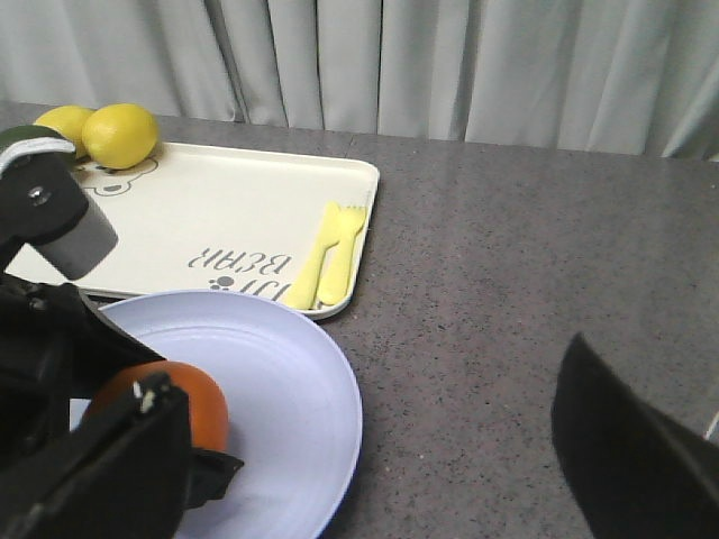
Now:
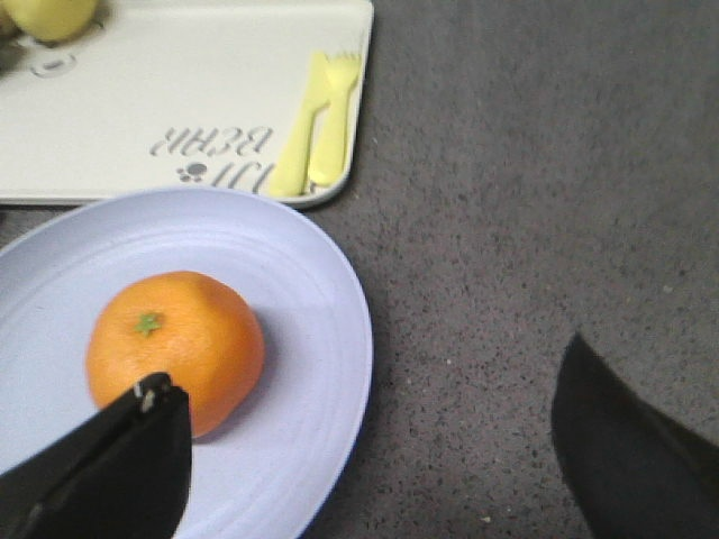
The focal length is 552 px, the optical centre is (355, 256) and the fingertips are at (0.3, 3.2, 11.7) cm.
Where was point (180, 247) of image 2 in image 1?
[206, 340]
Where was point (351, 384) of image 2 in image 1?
[341, 461]
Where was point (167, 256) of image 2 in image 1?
[196, 346]
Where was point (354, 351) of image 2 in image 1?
[345, 436]
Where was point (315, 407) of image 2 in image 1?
[308, 478]
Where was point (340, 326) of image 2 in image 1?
[336, 415]
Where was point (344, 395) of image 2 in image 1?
[334, 469]
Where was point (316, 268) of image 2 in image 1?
[319, 366]
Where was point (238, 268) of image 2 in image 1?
[253, 363]
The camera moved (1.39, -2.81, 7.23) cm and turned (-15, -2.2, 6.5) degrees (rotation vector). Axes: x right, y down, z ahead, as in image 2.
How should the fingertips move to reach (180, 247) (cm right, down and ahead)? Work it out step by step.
Same point in image 1: (206, 340)
Lens distortion: small
Without the rotation = (206, 340) rotated by (15, 2.2, -6.5) degrees = (232, 210)
Shift in x = 232 - 180 = 52 px
Pixels from centre = 232 - 355 = -123 px
Depth = (focal length × move right - pixels from centre × move ahead) / shift = (552 × 1.39 - (-123) × 7.23) / 52 = (767.28 - (-889.29)) / 52 = 1656.57 / 52 = 31.9 cm
Right of the camera = (x - centre x) × depth / focal length = (180 - 355) × 31.9 / 552 = -10.1 cm
Down from the camera = (y - centre y) × depth / focal length = (247 - 256) × 31.9 / 552 = -0.5 cm
Offset = (right, down, depth) - fingertips = (-10.1, -0.5, 31.9) - (0.3, 3.2, 11.7) = (-10.4, -3.7, 20.2) cm
Is that point where the fingertips would close? no
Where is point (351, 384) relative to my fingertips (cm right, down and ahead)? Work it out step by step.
Same point in image 1: (341, 461)
Lens distortion: small
Without the rotation = (341, 461) rotated by (15, 2.2, -6.5) degrees = (376, 307)
Shift in y = 307 - 384 = -77 px
Pixels from centre = 307 - 256 = 51 px
Depth = (focal length × move down - pixels from centre × move ahead) / shift = (552 × (-2.81) - 51 × 7.23) / (-77) = (-1551.12 - 368.73) / (-77) = -1919.85 / (-77) = 24.9 cm
Right of the camera = (x - centre x) × depth / focal length = (351 - 355) × 24.9 / 552 = -0.2 cm
Down from the camera = (y - centre y) × depth / focal length = (384 - 256) × 24.9 / 552 = 5.8 cm
Offset = (right, down, depth) - fingertips = (-0.2, 5.8, 24.9) - (0.3, 3.2, 11.7) = (-0.5, 2.6, 13.2) cm
Is that point where the fingertips would close? no
